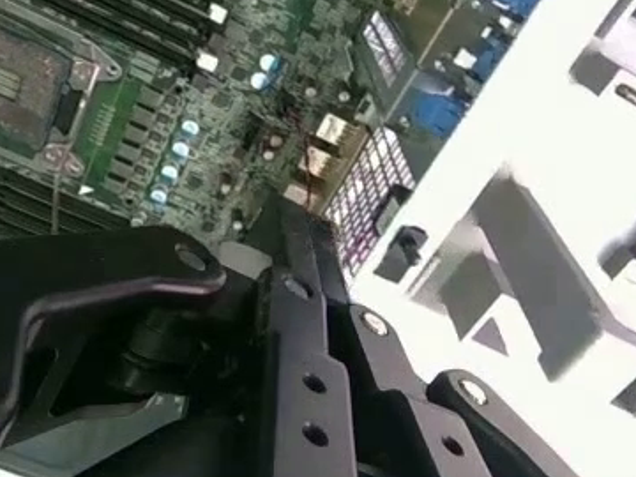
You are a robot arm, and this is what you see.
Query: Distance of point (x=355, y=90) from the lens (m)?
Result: 0.336
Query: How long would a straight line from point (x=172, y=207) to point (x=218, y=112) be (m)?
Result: 0.058
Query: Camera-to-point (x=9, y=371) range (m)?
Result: 0.069
